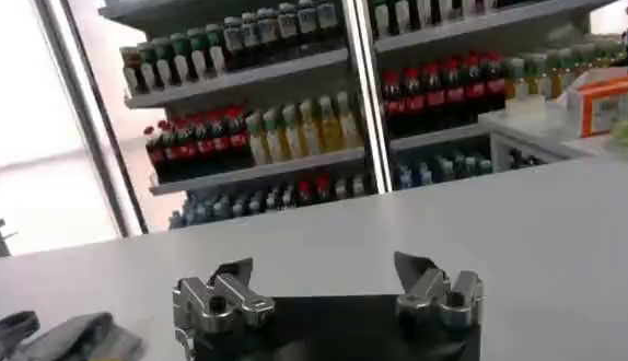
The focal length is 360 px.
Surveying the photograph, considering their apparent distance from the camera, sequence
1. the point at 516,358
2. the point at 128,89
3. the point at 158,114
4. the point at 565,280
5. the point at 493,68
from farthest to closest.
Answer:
the point at 158,114 → the point at 128,89 → the point at 493,68 → the point at 565,280 → the point at 516,358

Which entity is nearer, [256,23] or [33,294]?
[33,294]

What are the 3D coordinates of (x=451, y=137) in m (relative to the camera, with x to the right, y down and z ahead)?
(0.490, -0.154, 1.291)

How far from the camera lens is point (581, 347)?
251 millimetres

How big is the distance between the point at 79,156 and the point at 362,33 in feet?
6.293

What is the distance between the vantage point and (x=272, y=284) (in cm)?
41.9

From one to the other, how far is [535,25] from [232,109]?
128.0cm

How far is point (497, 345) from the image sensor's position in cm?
26.8

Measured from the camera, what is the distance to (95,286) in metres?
0.523

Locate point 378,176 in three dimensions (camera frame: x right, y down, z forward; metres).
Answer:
(0.224, -0.013, 1.268)

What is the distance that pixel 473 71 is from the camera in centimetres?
126.6

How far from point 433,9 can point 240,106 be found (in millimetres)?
813

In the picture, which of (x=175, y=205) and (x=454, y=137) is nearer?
(x=454, y=137)

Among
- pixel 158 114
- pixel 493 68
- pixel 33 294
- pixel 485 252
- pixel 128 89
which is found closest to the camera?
pixel 485 252

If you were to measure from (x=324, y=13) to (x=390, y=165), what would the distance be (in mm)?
588

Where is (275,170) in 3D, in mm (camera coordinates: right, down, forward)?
(-148, -39, 1389)

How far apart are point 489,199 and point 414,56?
114.8 centimetres

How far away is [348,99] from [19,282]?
3.567 feet

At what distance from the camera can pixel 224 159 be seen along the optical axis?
145.7cm

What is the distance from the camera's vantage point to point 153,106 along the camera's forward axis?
1643 mm

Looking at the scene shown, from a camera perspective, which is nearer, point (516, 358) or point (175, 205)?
point (516, 358)

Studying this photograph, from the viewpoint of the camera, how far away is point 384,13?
1268 mm

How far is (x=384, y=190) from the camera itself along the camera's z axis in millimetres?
1280
